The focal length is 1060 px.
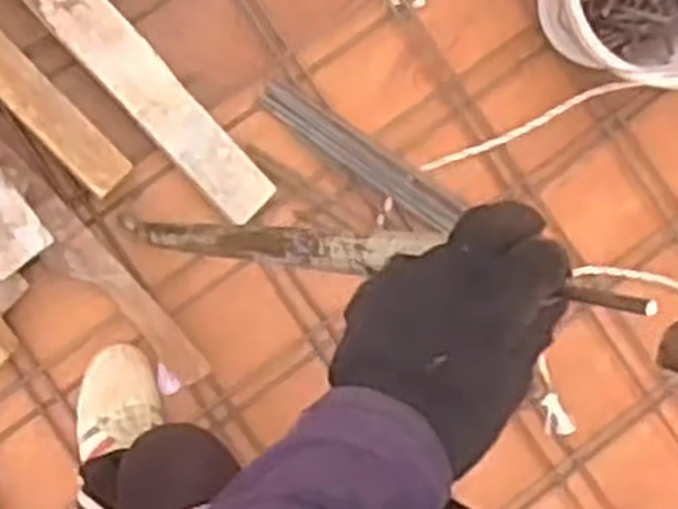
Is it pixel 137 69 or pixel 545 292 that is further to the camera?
pixel 137 69

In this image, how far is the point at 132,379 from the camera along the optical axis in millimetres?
1213

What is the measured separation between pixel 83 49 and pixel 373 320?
79.4cm

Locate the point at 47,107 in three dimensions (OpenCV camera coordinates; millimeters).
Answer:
(-317, -160, 1125)

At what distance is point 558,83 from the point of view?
4.474 feet

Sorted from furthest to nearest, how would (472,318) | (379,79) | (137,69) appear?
(379,79), (137,69), (472,318)

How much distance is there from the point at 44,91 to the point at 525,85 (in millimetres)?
603

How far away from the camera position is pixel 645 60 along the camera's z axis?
130.3cm

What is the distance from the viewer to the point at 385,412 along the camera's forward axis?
1.506ft

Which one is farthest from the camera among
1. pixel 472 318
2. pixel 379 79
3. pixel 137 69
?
pixel 379 79

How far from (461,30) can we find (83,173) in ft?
1.705

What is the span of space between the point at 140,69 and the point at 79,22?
0.086 meters

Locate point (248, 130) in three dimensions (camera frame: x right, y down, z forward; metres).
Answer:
(-0.111, -0.150, 1.271)

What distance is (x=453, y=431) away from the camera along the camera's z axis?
0.462m

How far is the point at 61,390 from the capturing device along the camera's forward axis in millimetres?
1222

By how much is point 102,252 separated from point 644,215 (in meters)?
0.687

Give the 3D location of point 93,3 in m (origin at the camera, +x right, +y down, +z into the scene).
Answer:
(-0.277, -0.282, 1.163)

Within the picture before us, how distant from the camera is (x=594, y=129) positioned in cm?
137.1

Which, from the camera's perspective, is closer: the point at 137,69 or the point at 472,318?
the point at 472,318

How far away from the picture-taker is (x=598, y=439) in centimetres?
136.4

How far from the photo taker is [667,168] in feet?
4.574

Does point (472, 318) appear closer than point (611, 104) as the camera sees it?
Yes

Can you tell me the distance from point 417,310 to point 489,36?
0.950 metres
